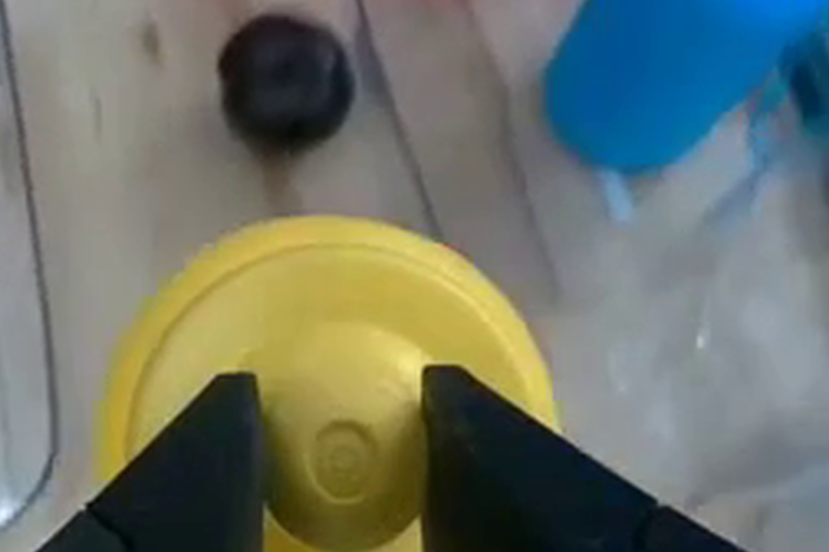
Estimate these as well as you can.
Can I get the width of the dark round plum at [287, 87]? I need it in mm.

52

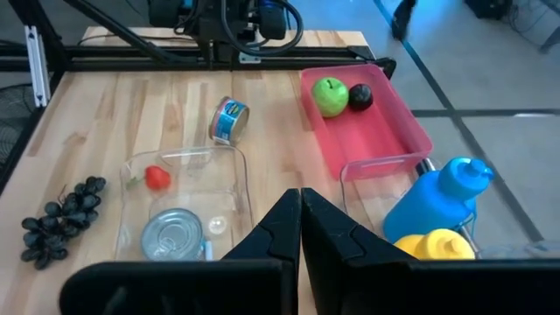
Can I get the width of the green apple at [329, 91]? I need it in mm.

72

